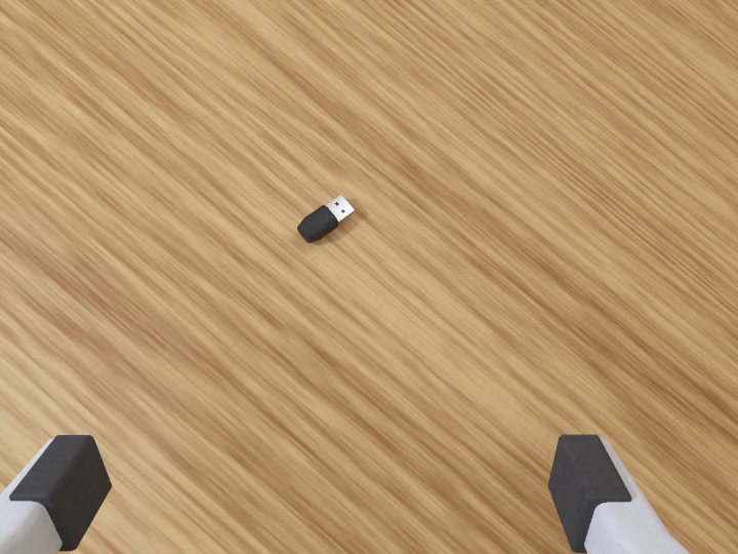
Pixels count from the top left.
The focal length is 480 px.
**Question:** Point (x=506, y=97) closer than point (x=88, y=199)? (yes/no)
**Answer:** no

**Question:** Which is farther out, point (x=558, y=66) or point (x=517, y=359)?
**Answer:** point (x=558, y=66)

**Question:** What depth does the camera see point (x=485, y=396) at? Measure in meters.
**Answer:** 0.252 m

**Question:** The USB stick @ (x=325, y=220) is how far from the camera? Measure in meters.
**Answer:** 0.252 m

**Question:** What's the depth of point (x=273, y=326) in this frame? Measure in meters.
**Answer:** 0.241 m

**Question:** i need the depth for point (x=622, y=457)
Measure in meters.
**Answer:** 0.257 m

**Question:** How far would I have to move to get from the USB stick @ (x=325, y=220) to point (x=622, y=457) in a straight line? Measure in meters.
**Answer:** 0.203 m

